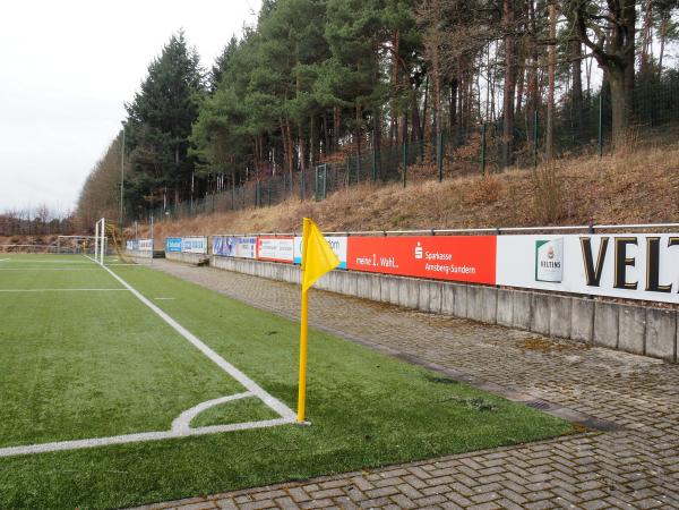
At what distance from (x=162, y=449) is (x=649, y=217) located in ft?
36.8

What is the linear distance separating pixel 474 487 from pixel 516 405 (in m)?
1.98

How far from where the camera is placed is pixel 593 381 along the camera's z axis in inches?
246

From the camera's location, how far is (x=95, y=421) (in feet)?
14.9

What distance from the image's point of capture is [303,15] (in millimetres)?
36719

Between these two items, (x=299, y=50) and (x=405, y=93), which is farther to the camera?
(x=299, y=50)

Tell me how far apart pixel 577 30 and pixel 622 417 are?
634 inches

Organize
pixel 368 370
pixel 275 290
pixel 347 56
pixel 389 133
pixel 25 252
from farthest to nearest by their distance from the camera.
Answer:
pixel 25 252 → pixel 389 133 → pixel 347 56 → pixel 275 290 → pixel 368 370

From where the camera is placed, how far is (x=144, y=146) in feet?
209

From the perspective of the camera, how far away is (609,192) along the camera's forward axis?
44.1 ft

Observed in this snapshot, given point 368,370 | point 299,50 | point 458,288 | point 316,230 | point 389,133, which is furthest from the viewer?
point 389,133

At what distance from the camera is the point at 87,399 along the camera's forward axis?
5160 mm

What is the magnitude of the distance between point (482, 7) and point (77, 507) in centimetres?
2248

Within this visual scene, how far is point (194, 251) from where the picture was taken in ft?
113

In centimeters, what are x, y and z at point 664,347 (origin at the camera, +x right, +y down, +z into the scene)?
(430, 122, 716)

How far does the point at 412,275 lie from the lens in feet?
41.3

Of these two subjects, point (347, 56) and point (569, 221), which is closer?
point (569, 221)

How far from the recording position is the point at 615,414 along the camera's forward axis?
507cm

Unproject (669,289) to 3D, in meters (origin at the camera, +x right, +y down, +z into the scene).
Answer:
(4.30, 0.45, 7.06)

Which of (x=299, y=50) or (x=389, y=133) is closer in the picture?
(x=299, y=50)

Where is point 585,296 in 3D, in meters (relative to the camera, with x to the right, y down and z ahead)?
(3.87, 0.65, 8.53)

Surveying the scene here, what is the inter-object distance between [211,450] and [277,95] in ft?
132

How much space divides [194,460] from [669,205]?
11.5 metres
